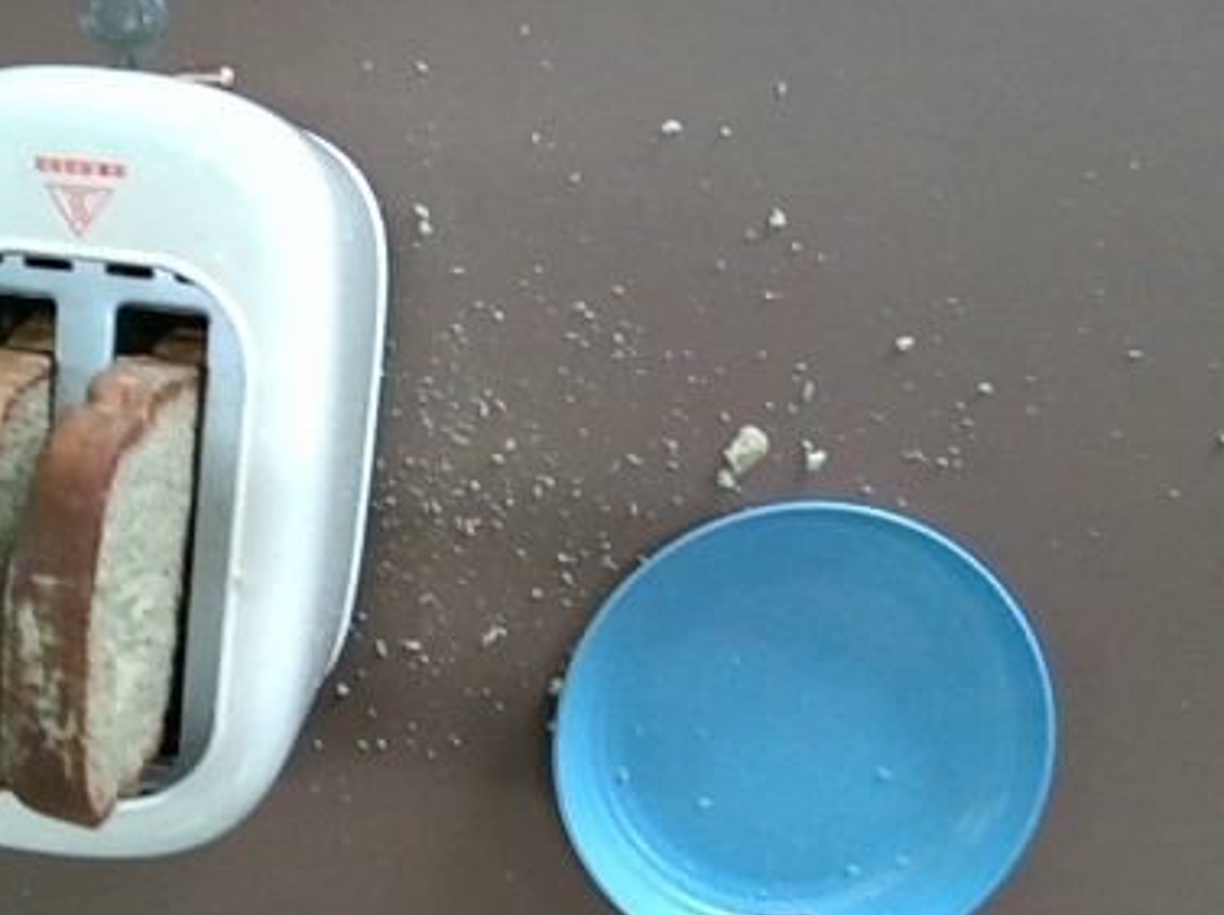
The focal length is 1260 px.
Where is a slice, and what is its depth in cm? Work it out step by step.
Location: (99, 582)
Edges: (72, 822), (120, 357)
Size in the image = √((120 - 72)² + (822 - 357)²) = 467 px
Actual size ≈ 11.0 cm
Distance from the camera = focal length · actual size / size in the image = 1260 · 11.0 / 467 = 29.7 cm
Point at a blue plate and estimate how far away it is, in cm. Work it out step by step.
Location: (803, 715)
Edges: (556, 738), (1053, 738)
Size in the image = 1053 - 556 = 497 px
Actual size ≈ 19.5 cm
Distance from the camera = focal length · actual size / size in the image = 1260 · 19.5 / 497 = 49.4 cm
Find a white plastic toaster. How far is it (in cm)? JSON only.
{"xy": [134, 202], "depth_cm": 32.4}
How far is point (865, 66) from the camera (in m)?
0.475
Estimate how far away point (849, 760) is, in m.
0.512
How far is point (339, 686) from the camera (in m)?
0.514
